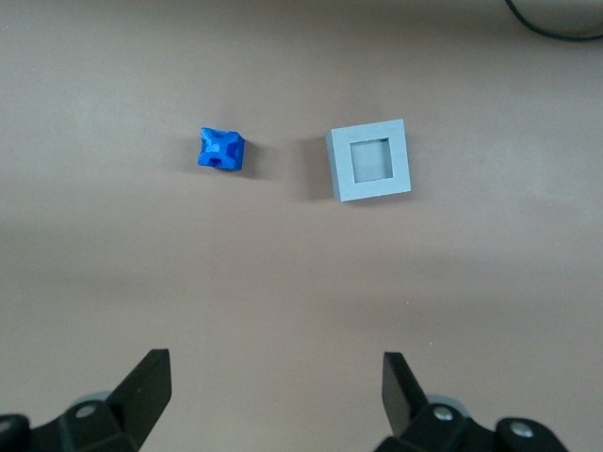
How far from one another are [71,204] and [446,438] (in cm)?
57.3

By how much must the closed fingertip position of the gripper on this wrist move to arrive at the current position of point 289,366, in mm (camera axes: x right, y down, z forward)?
(-15, 164, 407)

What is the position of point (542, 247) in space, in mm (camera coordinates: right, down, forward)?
(366, 32, 558)

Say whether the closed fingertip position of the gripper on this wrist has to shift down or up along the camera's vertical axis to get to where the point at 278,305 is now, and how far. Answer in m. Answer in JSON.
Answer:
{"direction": "down", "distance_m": 0.066}

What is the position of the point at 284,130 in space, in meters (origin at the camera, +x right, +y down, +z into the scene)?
(-0.031, -0.137, 0.518)

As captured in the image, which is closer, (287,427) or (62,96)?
(62,96)

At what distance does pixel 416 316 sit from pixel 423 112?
0.308 meters

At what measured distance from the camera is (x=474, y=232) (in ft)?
1.803

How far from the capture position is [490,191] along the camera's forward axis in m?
0.543

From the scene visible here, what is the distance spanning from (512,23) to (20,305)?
823mm

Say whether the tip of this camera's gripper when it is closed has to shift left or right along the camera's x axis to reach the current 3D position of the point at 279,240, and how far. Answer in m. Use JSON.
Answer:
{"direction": "left", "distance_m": 0.029}

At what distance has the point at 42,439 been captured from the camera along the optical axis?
0.305 ft

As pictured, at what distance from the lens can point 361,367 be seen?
0.567 metres

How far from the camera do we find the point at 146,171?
1.692 ft

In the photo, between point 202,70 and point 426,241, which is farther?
point 426,241

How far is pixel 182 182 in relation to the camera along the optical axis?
520 mm

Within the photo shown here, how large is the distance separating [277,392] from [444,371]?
26.6 cm

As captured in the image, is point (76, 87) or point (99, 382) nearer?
point (76, 87)

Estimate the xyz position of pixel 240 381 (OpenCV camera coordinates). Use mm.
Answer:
(-101, 241, 561)

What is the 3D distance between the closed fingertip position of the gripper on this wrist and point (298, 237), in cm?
38.5

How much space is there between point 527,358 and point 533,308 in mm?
84

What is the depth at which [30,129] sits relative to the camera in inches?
19.67

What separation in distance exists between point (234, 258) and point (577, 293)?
1.772ft

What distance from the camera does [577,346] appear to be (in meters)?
0.581

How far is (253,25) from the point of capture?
497 millimetres
